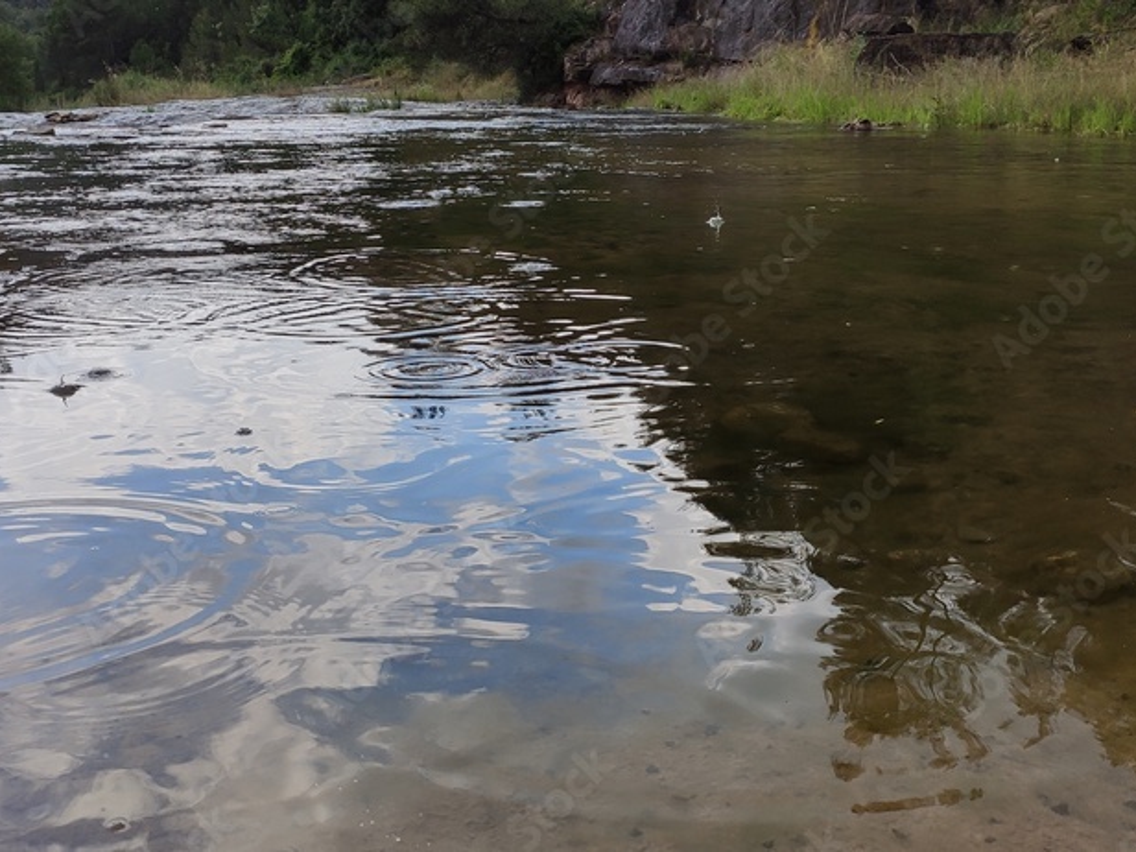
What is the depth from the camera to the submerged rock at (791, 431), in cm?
268.4
